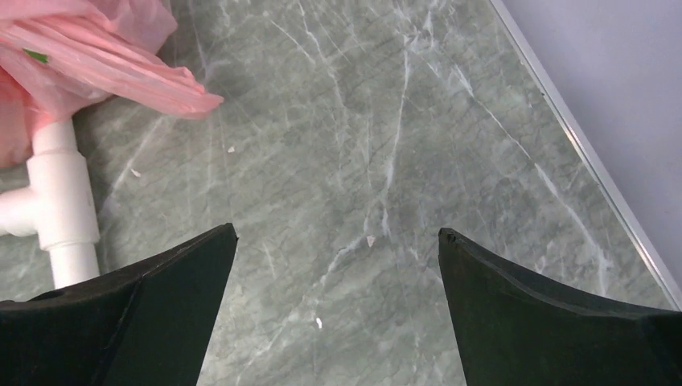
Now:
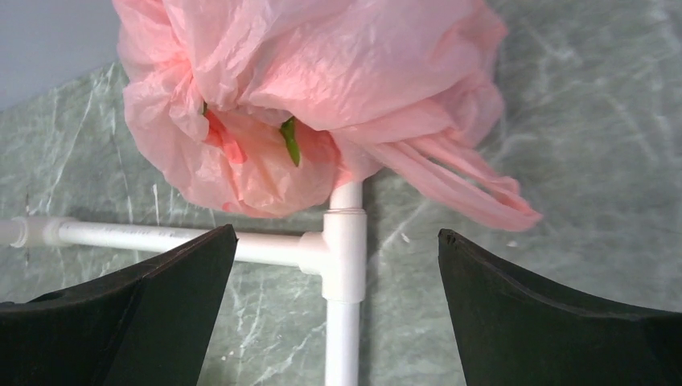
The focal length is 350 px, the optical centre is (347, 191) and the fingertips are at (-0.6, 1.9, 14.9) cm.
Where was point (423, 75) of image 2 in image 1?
out of view
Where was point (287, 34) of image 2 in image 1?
out of view
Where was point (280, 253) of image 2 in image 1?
out of view
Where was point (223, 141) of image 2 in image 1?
out of view
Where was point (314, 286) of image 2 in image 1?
[43, 254]
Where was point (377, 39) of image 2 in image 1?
out of view
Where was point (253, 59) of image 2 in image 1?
out of view
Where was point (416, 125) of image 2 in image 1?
[44, 3]
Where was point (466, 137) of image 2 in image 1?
[126, 32]
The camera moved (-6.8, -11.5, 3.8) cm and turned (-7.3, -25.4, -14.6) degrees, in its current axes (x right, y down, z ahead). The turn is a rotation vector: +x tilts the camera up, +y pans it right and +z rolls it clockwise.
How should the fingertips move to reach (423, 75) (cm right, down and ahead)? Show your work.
In image 1: out of view, so can't triangulate
Estimated depth ≈ 16.0 cm
Right of the camera = (x - centre x) × depth / focal length = (423 - 347) × 16.0 / 350 = 3.5 cm
Down from the camera = (y - centre y) × depth / focal length = (75 - 191) × 16.0 / 350 = -5.3 cm
Offset = (right, down, depth) - fingertips = (3.5, -5.3, 16.0) - (-0.6, 1.9, 14.9) = (4.1, -7.2, 1.1) cm
Between the fingers? no
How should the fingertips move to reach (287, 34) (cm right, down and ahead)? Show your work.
In image 1: out of view, so can't triangulate
Estimated depth ≈ 15.1 cm
Right of the camera = (x - centre x) × depth / focal length = (287 - 347) × 15.1 / 350 = -2.6 cm
Down from the camera = (y - centre y) × depth / focal length = (34 - 191) × 15.1 / 350 = -6.8 cm
Offset = (right, down, depth) - fingertips = (-2.6, -6.8, 15.1) - (-0.6, 1.9, 14.9) = (-2.0, -8.7, 0.2) cm
Between the fingers? no
